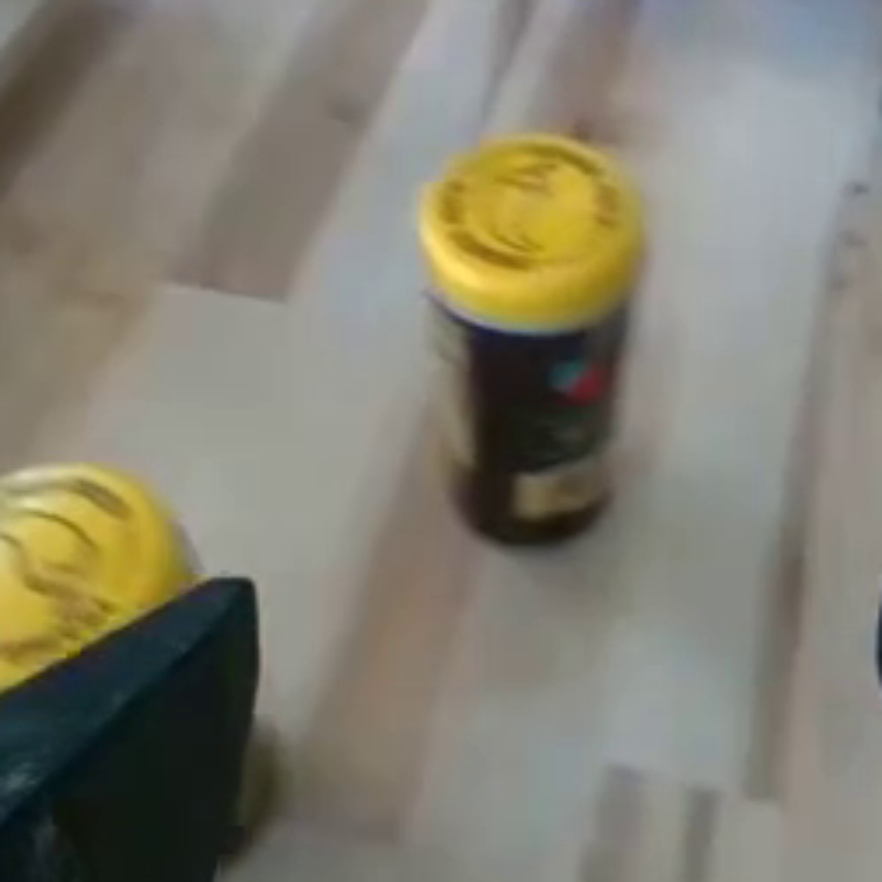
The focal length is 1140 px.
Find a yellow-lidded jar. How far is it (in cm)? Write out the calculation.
Pixel: (533, 232)
Edges: (439, 337), (624, 337)
Apparent size = 624 - 439 = 185 px
Actual size: about 4.2 cm
Distance from the camera = focal length * actual size / apparent size = 1140 * 4.2 / 185 = 25.9 cm
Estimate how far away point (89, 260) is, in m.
0.397
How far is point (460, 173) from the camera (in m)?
0.252
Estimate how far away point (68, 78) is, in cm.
46.1
